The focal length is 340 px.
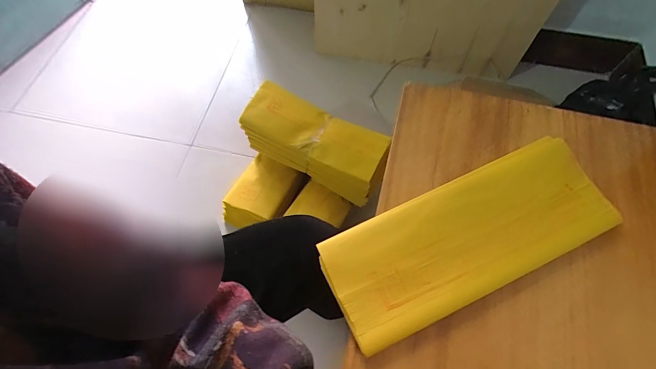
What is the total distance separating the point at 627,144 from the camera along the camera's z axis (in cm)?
43.9

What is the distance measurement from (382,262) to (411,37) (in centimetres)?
90.8

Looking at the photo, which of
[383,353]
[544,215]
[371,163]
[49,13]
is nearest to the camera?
[383,353]

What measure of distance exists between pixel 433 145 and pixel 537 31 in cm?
75.9

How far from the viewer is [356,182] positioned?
701mm

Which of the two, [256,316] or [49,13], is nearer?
[256,316]

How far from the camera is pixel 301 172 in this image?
77.1 cm

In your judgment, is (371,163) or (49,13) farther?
(49,13)

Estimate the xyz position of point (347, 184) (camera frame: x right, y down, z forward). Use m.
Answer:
(0.042, 0.001, 0.729)

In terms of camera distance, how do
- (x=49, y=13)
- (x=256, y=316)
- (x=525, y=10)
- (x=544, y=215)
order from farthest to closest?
(x=49, y=13) > (x=525, y=10) > (x=544, y=215) > (x=256, y=316)

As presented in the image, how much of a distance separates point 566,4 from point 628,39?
0.735ft

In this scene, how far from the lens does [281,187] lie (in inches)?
29.02

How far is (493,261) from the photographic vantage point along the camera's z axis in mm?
365

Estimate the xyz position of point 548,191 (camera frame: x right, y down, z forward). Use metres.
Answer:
(0.250, 0.008, 0.389)

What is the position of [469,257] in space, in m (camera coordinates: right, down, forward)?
(0.150, 0.078, 0.365)

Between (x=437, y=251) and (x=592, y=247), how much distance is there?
17.7 cm

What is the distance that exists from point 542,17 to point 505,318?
878 mm

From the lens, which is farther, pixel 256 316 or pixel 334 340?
pixel 334 340

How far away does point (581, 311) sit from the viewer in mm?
356

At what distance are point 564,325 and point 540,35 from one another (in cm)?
92.4

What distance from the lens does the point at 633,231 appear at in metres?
0.39

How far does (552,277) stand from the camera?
369 millimetres

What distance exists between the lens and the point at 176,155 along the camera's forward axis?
3.195 ft
